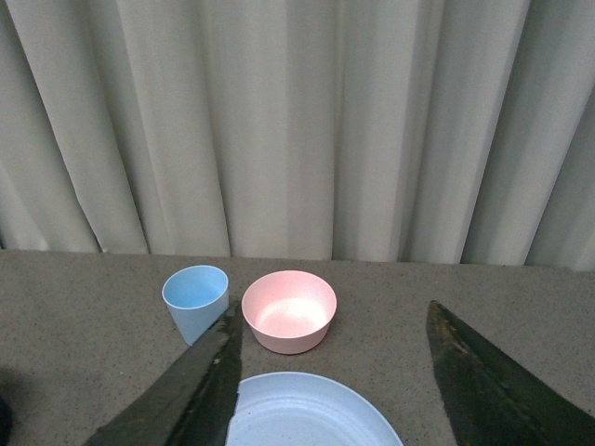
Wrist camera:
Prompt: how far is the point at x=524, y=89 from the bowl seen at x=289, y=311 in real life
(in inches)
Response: 17.4 in.

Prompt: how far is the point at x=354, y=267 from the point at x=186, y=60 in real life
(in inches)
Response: 15.3 in.

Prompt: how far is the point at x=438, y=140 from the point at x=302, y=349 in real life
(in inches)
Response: 13.9 in.

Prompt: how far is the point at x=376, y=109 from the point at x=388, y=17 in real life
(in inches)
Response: 4.3 in.

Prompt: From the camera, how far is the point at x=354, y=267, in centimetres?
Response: 61.0 cm.

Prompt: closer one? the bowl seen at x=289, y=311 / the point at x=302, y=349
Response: The point at x=302, y=349.

